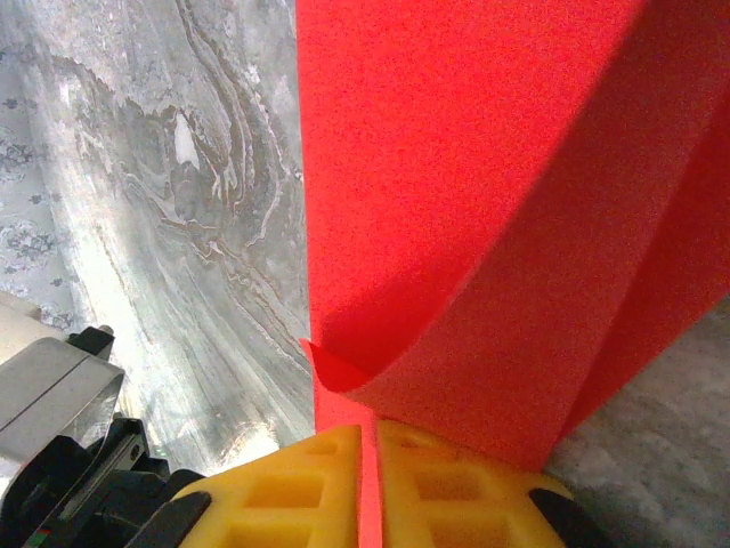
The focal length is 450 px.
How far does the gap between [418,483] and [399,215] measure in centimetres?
4.5

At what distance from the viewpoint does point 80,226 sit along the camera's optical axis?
398 millimetres

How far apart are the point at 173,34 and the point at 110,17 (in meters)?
0.075

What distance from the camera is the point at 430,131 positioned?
6.8cm

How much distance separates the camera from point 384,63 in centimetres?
7.2

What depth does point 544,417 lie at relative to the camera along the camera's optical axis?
6.4 cm

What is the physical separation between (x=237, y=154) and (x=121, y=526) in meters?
0.124

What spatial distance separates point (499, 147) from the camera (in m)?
0.061

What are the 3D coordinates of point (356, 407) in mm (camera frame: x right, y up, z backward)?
(-2, -28, -95)

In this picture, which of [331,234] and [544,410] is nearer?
[544,410]

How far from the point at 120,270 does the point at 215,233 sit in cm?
18.7

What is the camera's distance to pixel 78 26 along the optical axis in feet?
0.762

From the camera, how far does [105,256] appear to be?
333 millimetres

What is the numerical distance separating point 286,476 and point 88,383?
0.238 feet

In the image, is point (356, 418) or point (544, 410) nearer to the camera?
point (544, 410)

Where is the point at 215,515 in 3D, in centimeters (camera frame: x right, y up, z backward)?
(-2.0, -3.2, -5.9)

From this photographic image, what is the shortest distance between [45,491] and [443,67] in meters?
0.133

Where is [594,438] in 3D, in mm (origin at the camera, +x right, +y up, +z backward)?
(31, -22, -60)

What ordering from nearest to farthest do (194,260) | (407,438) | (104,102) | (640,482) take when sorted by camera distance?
(640,482)
(407,438)
(194,260)
(104,102)

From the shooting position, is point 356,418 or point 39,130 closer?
point 356,418

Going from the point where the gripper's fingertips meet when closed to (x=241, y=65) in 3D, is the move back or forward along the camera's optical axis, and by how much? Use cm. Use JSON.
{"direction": "forward", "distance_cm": 1.7}

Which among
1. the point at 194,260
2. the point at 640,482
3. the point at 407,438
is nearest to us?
the point at 640,482

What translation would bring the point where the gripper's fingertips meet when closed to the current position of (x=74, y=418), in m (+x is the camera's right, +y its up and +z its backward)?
(-0.070, 0.002, -0.011)

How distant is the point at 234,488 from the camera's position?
0.065m

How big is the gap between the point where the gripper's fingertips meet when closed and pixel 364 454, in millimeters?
4

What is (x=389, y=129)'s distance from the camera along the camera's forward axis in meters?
0.074

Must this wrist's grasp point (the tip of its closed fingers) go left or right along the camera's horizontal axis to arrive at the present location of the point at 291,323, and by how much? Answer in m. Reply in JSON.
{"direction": "left", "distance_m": 0.022}
